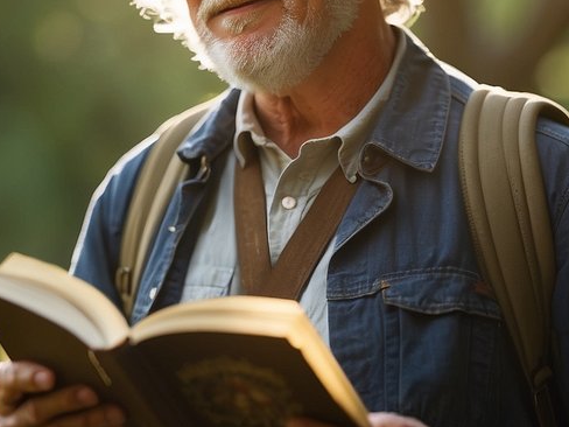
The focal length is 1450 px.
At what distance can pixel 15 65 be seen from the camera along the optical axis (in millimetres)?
14053

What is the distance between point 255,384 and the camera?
204 centimetres

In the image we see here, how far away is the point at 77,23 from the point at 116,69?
60 cm

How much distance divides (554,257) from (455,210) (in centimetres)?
19

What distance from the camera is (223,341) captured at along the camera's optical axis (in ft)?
6.52

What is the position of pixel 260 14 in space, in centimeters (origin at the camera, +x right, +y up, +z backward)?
(-5, 38, -275)

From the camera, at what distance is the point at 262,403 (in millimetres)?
2066

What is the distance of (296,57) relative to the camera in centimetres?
273

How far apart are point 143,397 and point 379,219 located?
630 millimetres

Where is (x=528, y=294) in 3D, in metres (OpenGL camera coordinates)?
(0.41, -0.14, -2.47)

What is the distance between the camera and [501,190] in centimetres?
252

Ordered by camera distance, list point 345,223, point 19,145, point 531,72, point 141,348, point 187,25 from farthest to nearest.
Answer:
point 19,145
point 531,72
point 187,25
point 345,223
point 141,348

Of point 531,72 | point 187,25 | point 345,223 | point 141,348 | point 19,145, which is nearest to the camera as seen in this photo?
point 141,348

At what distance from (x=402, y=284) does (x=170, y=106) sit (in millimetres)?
11207

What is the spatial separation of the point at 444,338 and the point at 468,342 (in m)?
0.04

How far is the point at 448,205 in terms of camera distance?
8.39ft

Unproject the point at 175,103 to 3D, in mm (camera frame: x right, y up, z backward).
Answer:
(-1028, 1039, -13611)

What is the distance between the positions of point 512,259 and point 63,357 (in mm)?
779

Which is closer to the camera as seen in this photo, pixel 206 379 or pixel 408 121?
pixel 206 379

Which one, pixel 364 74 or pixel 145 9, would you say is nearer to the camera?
pixel 364 74

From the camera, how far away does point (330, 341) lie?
8.10 feet

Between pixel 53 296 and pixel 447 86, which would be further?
pixel 447 86

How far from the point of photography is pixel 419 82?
278 cm
